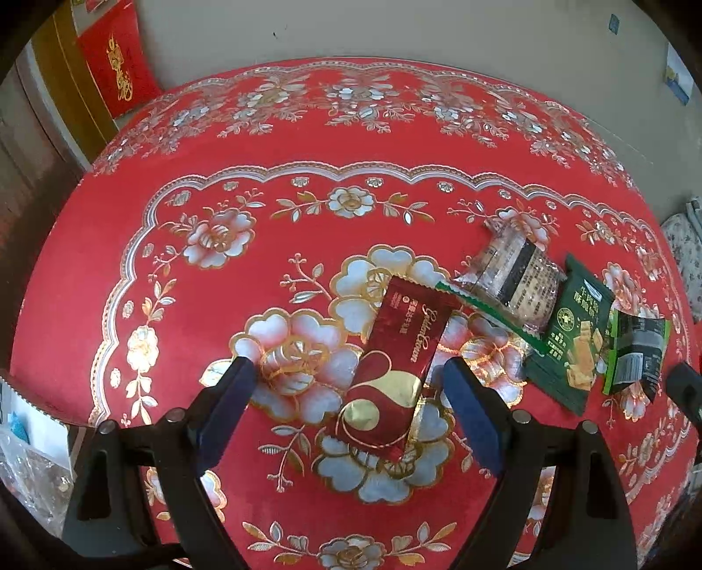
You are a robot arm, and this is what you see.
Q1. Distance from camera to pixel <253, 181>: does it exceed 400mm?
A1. No.

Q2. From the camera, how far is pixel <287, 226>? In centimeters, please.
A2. About 15.2cm from the camera.

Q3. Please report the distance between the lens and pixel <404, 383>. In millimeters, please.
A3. That's 112mm.

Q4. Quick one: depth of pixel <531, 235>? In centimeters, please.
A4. Approximately 15.2cm.

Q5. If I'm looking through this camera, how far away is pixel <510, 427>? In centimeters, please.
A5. Close to 6.3cm.

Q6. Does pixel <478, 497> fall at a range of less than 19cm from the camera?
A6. Yes.

